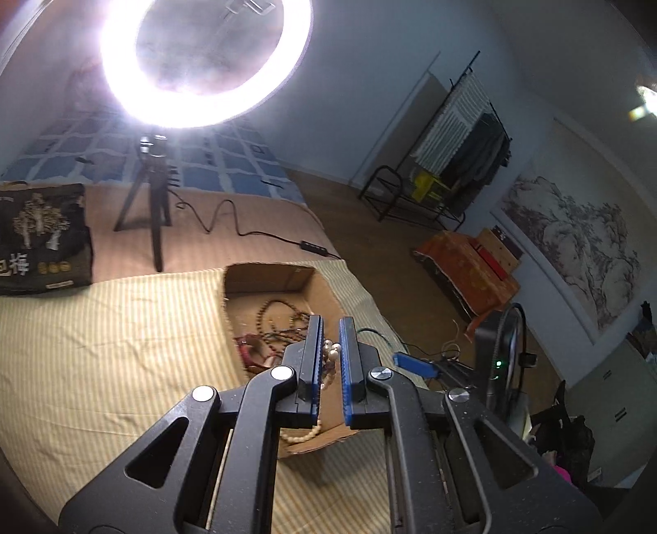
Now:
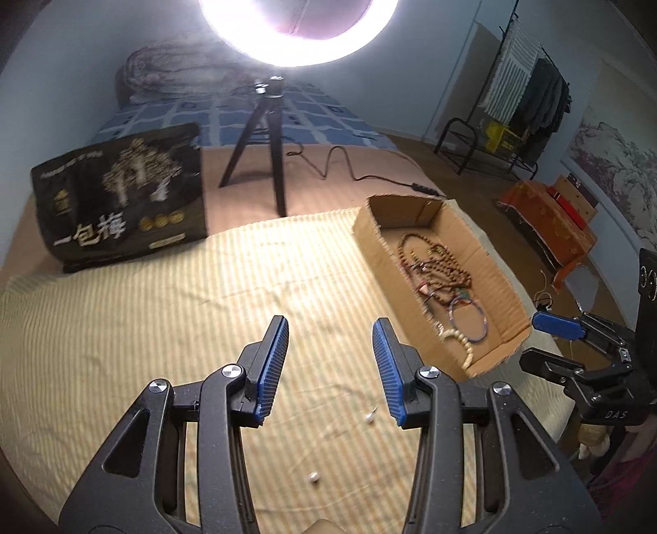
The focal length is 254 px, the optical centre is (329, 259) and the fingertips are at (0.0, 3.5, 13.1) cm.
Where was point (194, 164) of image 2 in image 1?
[79, 221]
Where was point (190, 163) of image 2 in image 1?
[76, 220]
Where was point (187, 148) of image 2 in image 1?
[75, 205]
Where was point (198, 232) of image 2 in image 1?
[84, 280]
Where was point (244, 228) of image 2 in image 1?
[120, 281]
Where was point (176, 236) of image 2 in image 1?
[66, 282]
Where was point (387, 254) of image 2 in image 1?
[227, 327]
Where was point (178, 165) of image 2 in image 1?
[67, 221]
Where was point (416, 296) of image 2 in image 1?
[244, 372]
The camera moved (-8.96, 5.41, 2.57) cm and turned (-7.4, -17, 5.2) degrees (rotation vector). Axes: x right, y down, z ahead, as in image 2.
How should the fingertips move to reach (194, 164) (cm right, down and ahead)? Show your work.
Same point in image 1: (79, 221)
Lens distortion: too large to triangulate
Depth ≈ 23.7 cm
Right of the camera ≈ -14.8 cm
Down from the camera ≈ -10.5 cm
From the fingertips = (right, down, depth) - fingertips = (-14.8, -10.5, 23.7) - (0.0, 3.5, 13.1) = (-14.8, -14.0, 10.6) cm
Between the fingers? no
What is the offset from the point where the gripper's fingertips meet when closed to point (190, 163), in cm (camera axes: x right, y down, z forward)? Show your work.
Same point in image 1: (76, 220)
Lens distortion: too large to triangulate
Depth ≈ 23.4 cm
Right of the camera ≈ -15.2 cm
Down from the camera ≈ -10.6 cm
From the fingertips = (right, down, depth) - fingertips = (-15.2, -10.6, 23.4) - (0.0, 3.5, 13.1) = (-15.2, -14.1, 10.3) cm
Between the fingers? no
